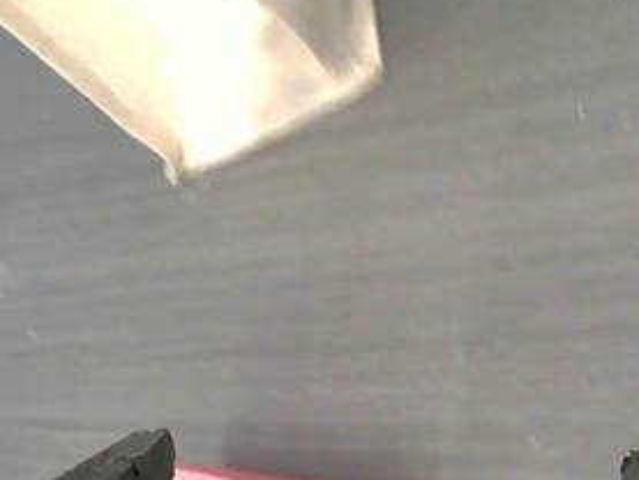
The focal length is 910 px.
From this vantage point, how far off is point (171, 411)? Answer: 0.494 m
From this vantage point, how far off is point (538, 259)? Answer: 0.383 m
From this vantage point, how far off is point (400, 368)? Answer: 0.410 m
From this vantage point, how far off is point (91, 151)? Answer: 0.612 m
